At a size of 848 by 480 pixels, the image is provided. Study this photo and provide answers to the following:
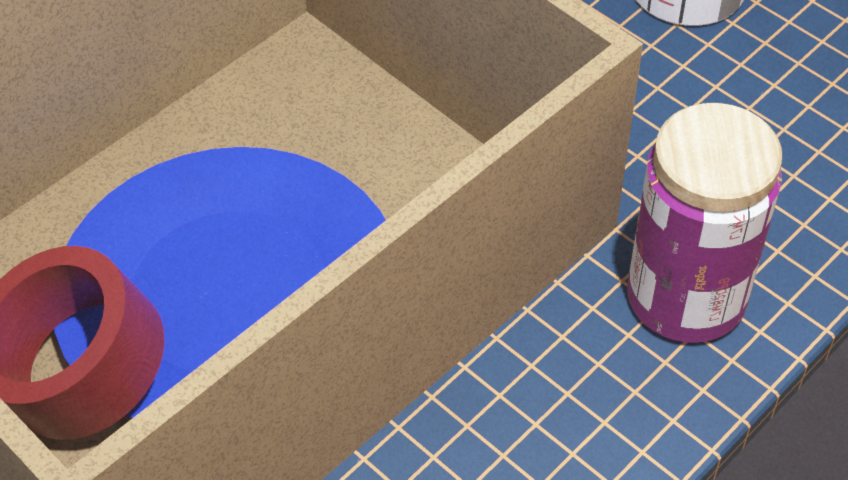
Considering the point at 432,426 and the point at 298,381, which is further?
the point at 432,426

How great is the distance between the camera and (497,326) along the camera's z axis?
924 mm

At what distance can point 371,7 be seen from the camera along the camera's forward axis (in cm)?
101.4

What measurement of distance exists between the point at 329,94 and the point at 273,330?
1.138ft

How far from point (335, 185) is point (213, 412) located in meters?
0.281

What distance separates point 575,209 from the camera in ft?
2.968

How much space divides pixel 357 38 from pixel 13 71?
254 mm

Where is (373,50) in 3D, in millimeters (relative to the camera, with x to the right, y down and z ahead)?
(-35, -133, 1049)

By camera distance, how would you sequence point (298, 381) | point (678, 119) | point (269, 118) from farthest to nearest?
1. point (269, 118)
2. point (678, 119)
3. point (298, 381)

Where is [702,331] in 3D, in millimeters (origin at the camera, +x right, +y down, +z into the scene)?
(168, 55, 902)

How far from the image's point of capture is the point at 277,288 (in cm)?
93.9

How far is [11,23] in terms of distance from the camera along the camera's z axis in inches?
34.78

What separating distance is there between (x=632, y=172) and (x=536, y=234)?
0.466 ft

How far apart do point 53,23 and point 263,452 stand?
1.001ft

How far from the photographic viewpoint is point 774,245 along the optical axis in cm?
96.1

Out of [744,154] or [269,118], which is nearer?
[744,154]

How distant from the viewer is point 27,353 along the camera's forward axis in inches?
35.32

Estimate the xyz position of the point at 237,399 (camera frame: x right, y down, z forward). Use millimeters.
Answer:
(-92, 78, 735)

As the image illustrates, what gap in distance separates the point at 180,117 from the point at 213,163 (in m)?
0.061

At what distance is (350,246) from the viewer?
0.949 m

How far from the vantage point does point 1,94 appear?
0.912 m

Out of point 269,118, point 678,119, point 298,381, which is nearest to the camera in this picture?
point 298,381

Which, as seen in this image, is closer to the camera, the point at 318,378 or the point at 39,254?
the point at 318,378
